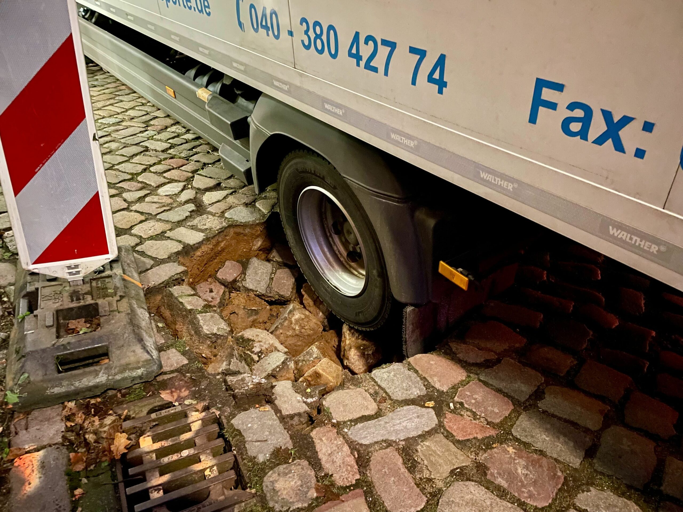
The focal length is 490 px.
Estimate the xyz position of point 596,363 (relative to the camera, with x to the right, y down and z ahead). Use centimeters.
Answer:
(136, 58, 262)

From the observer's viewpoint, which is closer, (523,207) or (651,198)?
(651,198)

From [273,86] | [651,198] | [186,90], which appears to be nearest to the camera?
[651,198]

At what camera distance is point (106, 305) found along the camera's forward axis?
8.84ft

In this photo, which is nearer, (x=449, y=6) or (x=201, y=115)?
(x=449, y=6)

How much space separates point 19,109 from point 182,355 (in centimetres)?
140

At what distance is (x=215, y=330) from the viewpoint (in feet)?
9.93

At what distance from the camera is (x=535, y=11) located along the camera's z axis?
1331 millimetres

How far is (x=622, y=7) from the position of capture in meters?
1.16

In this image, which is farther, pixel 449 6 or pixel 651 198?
pixel 449 6

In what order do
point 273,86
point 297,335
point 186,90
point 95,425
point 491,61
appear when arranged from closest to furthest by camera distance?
1. point 491,61
2. point 95,425
3. point 273,86
4. point 297,335
5. point 186,90

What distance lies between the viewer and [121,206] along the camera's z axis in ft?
13.8

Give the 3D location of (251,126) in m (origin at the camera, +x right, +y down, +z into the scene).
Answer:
(-0.58, -0.84, 3.15)

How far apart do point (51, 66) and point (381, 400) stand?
7.03ft

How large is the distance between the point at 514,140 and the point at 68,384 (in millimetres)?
2237

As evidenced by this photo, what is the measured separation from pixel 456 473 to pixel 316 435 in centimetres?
63

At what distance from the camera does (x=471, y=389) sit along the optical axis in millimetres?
2465

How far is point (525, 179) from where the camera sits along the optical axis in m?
1.55

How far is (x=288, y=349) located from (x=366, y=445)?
1.31 m

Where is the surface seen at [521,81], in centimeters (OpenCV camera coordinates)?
(53, -51, 144)

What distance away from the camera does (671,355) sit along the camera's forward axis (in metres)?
2.67

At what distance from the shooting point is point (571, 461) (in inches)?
81.8

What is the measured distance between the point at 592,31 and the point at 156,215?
356cm
